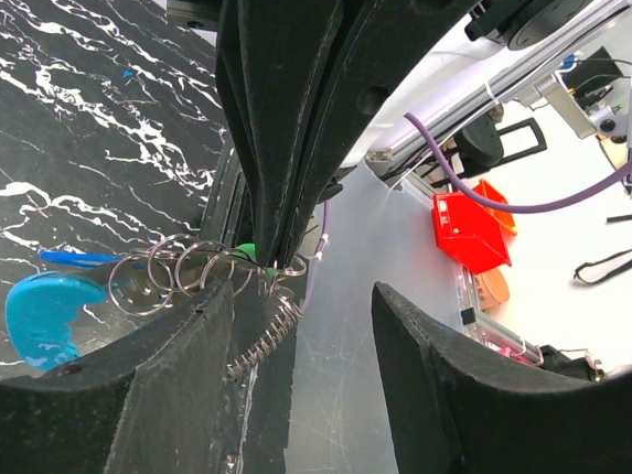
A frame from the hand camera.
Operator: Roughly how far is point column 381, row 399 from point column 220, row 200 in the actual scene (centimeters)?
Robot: The distance is about 33.4 cm.
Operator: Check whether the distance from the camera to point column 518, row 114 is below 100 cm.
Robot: Nope
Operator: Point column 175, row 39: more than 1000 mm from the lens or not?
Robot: Nope
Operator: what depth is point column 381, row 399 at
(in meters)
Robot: 0.571 m, roughly.
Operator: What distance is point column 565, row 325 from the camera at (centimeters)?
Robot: Maybe 220.0 cm.
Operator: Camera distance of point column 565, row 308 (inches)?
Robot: It's 88.3 in away.
